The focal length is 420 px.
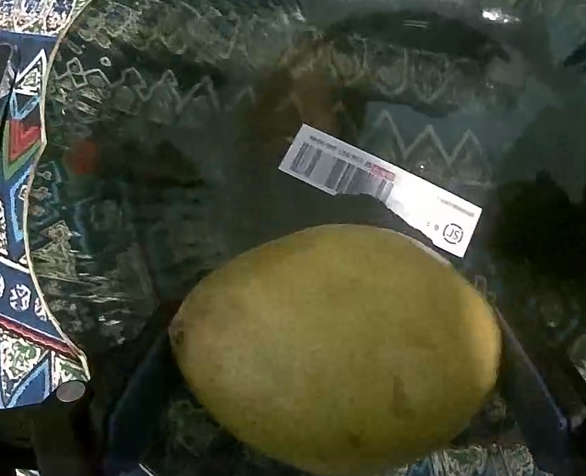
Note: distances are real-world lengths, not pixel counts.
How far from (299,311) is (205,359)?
0.073ft

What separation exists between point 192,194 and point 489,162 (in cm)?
11.4

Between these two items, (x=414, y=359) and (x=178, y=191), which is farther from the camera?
(x=178, y=191)

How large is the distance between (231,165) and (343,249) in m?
0.080

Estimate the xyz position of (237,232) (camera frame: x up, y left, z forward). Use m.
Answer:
(0.002, 0.020, 0.150)

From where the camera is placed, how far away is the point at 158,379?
0.288ft

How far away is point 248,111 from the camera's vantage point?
15.7cm

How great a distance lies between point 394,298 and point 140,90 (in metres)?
0.131

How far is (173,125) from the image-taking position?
15.5 centimetres

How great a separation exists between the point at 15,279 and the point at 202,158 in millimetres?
93

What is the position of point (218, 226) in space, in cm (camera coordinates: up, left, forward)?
(0.4, 2.7, 15.0)

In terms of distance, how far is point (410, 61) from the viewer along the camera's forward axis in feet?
0.512

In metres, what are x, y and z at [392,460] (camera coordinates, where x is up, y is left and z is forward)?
(-0.045, -0.019, 0.074)

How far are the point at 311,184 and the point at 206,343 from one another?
0.084 meters

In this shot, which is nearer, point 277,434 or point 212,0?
point 277,434

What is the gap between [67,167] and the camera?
5.88 inches

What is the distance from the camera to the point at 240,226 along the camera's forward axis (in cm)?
15.0

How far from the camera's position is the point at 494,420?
0.437ft

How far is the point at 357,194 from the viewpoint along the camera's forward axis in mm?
149

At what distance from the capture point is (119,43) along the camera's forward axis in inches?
5.77

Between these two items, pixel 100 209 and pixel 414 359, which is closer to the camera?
pixel 414 359
